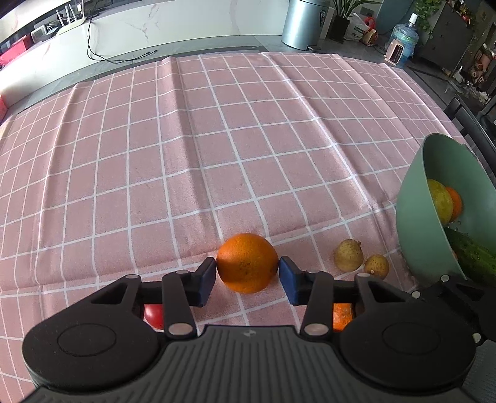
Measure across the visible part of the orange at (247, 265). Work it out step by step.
Actual span ≈ 4.0 cm
Endpoints: (247, 233), (247, 293)
Span in pixels = 293 - 233 = 60 px
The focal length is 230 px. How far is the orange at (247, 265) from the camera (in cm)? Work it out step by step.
Depth = focal length · actual span / span in pixels = 230 · 4.0 / 60 = 15.3 cm
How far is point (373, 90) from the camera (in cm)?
34.6
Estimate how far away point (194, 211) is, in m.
0.201
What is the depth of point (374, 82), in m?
0.371
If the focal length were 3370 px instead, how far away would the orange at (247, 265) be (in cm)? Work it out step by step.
Depth = focal length · actual span / span in pixels = 3370 · 4.0 / 60 = 224.7 cm
